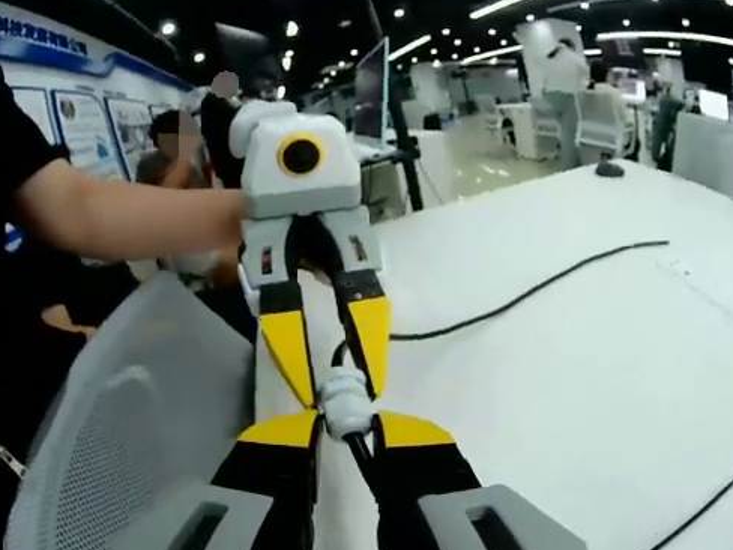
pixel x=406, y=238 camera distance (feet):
2
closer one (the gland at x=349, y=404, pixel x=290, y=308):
gland at x=349, y=404
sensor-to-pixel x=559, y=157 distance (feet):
9
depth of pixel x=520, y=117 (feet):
10
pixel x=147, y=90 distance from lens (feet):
8
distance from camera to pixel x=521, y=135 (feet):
11
